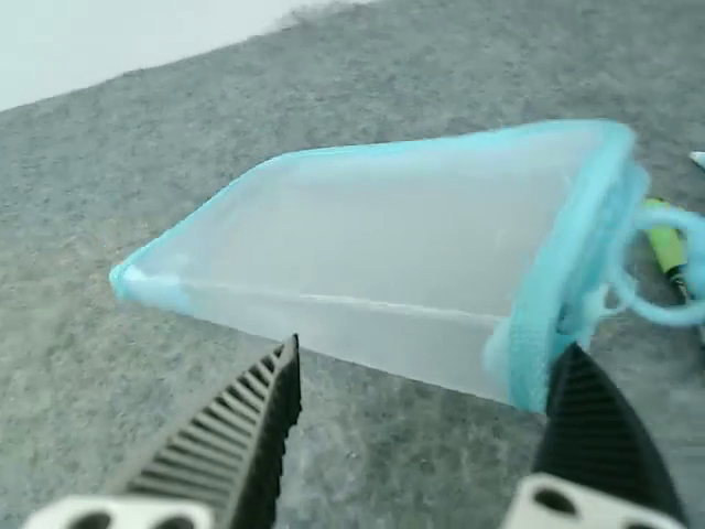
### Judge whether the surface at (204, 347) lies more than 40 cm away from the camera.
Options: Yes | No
No

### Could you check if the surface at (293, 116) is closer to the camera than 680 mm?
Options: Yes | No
Yes

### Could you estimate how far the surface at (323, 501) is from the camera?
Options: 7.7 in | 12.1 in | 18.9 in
7.7 in

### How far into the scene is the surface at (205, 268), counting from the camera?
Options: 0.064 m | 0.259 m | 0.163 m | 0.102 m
0.259 m

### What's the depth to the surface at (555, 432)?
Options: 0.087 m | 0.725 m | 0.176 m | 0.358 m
0.087 m

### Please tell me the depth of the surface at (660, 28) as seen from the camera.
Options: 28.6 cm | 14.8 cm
28.6 cm

